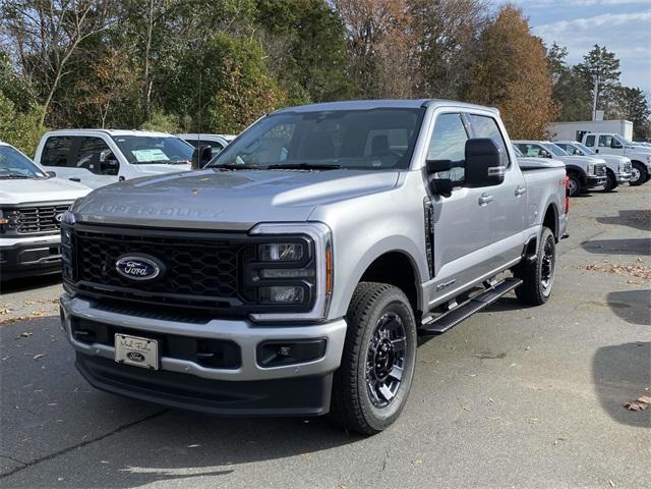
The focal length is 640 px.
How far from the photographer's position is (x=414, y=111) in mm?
4754

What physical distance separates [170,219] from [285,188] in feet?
2.08

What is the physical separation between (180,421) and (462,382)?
2.02m

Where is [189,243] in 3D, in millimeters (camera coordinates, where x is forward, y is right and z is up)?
(3291, -699, 3)

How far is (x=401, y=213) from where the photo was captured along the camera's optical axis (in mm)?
3912

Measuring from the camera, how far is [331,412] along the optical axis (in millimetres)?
3615

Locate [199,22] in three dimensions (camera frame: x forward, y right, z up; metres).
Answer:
(25.25, -4.96, 8.74)

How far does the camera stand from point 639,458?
3.53 meters

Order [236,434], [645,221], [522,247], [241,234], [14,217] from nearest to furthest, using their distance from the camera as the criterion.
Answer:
[241,234] < [236,434] < [522,247] < [14,217] < [645,221]

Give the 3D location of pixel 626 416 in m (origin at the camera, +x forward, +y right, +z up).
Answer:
(4.12, 1.94, -1.10)

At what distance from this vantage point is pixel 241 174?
13.9ft

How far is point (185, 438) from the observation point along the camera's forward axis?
12.4ft

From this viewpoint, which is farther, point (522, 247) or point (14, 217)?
point (14, 217)

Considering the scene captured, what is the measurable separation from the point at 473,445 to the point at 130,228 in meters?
2.28

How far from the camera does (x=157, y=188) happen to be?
372cm

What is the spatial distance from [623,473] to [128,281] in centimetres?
284

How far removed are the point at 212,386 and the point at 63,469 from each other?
93 centimetres

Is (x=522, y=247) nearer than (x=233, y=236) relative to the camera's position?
No

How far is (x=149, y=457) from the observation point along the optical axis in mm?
3520

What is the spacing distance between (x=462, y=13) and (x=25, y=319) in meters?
40.7

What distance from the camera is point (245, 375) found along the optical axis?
10.4 feet

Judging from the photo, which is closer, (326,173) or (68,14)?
(326,173)

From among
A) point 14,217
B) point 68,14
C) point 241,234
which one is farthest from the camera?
point 68,14
